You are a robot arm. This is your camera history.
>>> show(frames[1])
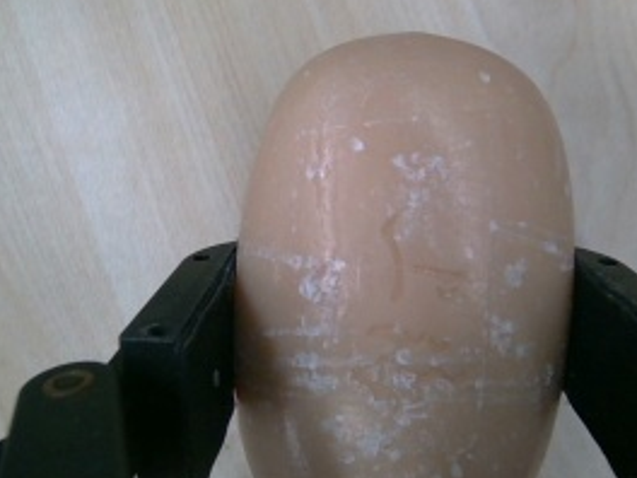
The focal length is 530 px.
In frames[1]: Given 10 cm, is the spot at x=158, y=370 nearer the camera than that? yes
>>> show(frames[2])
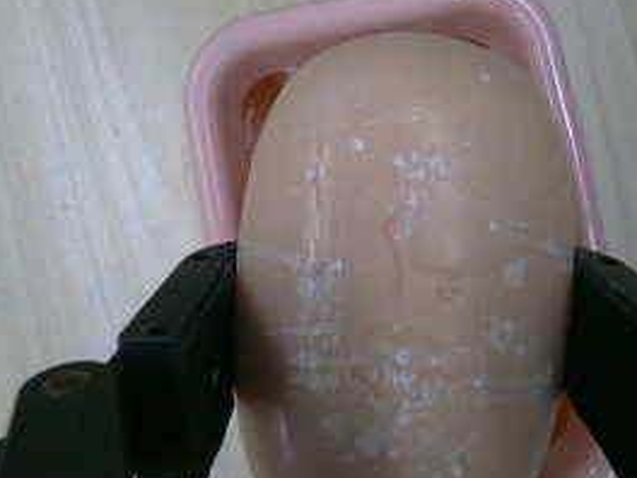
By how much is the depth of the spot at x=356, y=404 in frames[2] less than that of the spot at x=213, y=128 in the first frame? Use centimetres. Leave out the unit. 7.6
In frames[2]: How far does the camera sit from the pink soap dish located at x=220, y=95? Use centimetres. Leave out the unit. 11.5
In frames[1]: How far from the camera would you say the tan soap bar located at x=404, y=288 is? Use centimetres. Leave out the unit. 7.0
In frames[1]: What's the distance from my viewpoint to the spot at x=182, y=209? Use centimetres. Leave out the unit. 14.7
